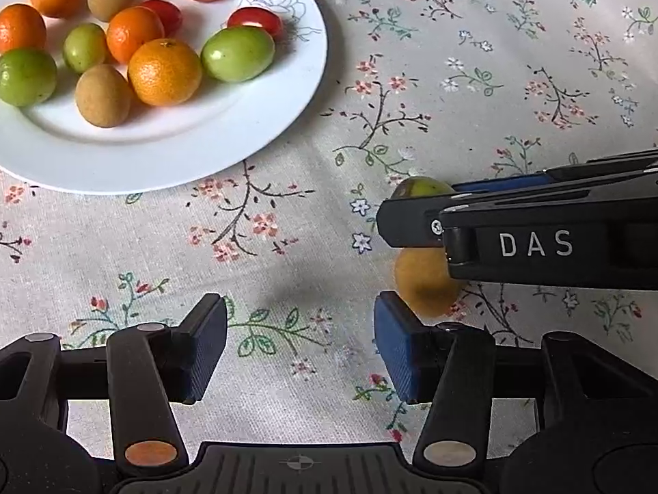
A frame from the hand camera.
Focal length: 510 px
16 millimetres: is the orange at 165,68 wider than that?
A. Yes B. No
A.
Find the distance between the white plate at 48,146 and the tomato at 253,16.
A. 45 millimetres B. 123 millimetres C. 74 millimetres D. 27 millimetres
B.
Is the tomato at 253,16 nearer to the camera than the white plate, or the other way round?
A. the tomato B. the white plate
B.
